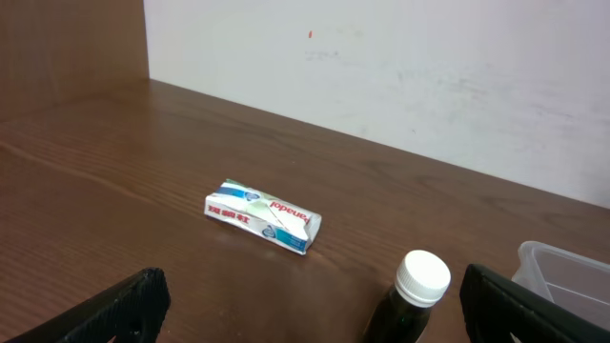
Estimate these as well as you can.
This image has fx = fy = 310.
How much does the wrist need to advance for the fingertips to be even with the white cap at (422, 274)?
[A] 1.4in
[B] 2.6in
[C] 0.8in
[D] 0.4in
B

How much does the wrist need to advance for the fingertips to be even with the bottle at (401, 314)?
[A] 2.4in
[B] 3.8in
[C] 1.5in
A

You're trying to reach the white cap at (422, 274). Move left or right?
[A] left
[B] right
B

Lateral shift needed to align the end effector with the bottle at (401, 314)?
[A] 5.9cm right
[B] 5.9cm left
A

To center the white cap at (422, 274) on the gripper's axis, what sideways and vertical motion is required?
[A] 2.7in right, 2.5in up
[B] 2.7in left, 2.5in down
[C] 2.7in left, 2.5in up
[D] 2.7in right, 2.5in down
D

